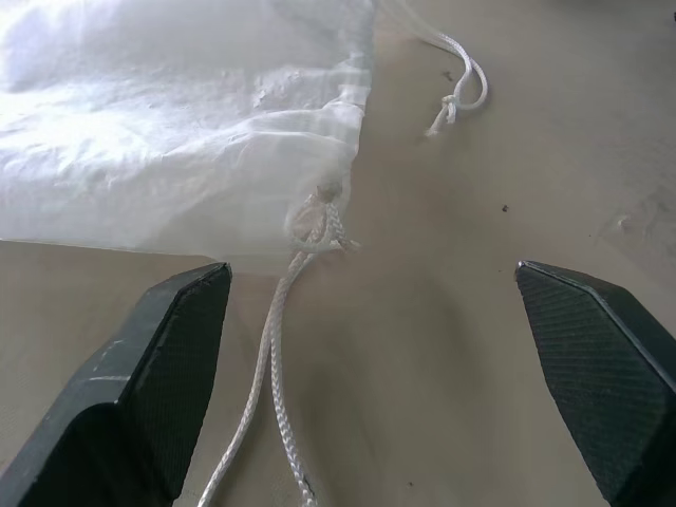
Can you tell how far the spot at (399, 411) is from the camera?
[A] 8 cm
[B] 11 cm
B
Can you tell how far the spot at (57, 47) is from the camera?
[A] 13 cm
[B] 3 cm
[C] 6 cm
A
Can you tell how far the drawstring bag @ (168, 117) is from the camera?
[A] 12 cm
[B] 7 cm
A
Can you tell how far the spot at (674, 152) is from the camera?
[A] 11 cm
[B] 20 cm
B
